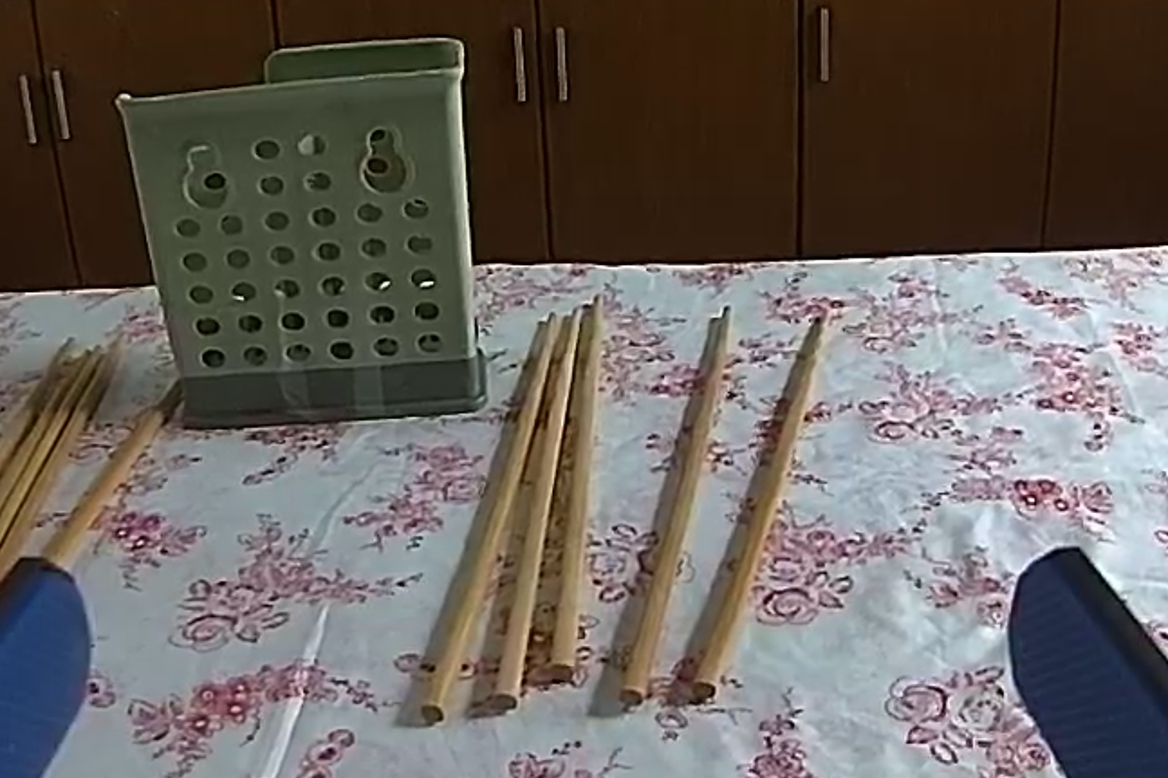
1. If this image were projected onto a thin translucent screen, which side of the wooden chopstick at (x=444, y=659) would the bamboo chopstick at (x=715, y=643) seem to be on, right or left, to someone standing behind the screen?
left
2. Listing the wooden chopstick at (x=444, y=659) and the bamboo chopstick at (x=715, y=643) by position from left to right, someone accidentally reversed the order. Which ended up last, the bamboo chopstick at (x=715, y=643) or the wooden chopstick at (x=444, y=659)?
the wooden chopstick
